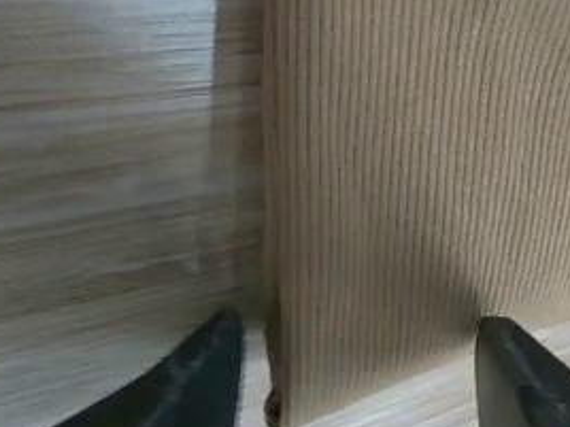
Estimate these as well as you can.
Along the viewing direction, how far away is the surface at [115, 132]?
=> 127 mm
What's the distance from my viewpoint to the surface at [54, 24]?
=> 116 mm
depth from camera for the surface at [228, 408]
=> 136 mm
